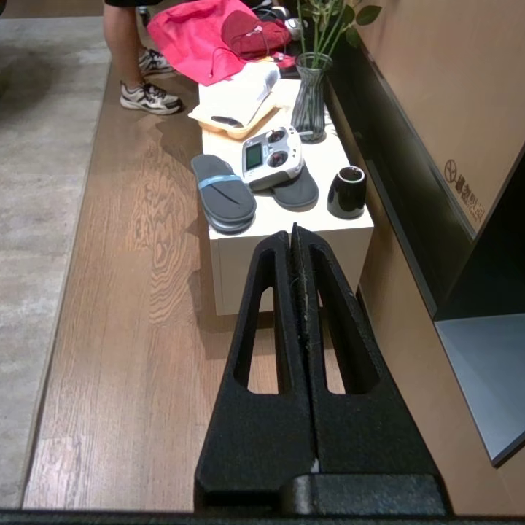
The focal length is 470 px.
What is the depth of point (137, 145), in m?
1.945
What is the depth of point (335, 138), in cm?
132.0
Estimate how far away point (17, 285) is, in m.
1.445
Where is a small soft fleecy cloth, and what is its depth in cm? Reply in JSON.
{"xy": [227, 199], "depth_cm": 108.0}
